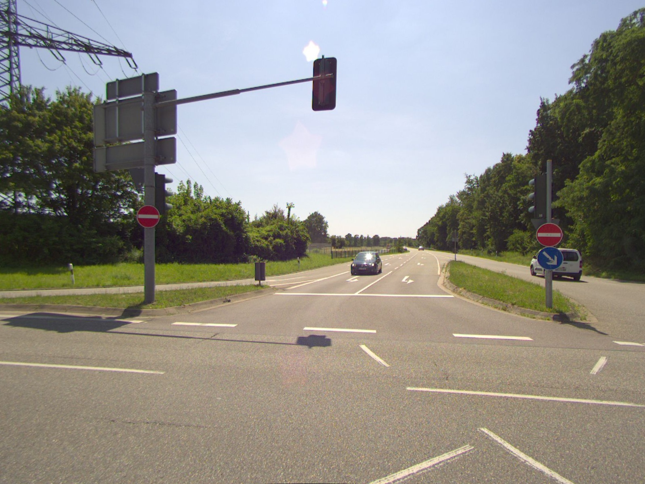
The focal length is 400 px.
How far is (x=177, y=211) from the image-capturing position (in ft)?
107

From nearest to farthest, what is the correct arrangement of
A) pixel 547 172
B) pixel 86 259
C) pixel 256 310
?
pixel 256 310
pixel 86 259
pixel 547 172

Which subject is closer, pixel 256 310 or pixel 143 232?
pixel 256 310

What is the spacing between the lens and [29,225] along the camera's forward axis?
873 inches

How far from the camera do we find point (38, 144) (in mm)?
23725

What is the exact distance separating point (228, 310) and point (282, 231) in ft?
88.2

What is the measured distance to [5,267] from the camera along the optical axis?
2020cm

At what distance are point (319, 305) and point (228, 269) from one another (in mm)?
15107

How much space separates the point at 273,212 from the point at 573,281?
2838 cm

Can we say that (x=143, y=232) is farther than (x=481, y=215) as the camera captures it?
No

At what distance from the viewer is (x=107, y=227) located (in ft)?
90.2

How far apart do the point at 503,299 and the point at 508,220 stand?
53.3m

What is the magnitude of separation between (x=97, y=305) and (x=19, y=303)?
230 cm

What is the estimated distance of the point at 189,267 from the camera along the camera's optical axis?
24.4m

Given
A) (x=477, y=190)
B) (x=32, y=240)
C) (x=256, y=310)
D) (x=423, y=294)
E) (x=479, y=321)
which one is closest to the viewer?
(x=479, y=321)

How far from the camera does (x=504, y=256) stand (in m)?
48.6

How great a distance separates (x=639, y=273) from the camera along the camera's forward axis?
2473cm

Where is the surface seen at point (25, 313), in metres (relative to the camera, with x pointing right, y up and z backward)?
(-6.81, -1.58, -8.91)

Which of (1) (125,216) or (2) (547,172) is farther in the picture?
(2) (547,172)

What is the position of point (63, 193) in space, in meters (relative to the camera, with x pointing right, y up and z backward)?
(-19.49, 3.49, -29.36)

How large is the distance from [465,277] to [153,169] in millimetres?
13494

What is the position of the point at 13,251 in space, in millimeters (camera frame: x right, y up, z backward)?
(-17718, -558, -22333)

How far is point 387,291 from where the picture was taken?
582 inches
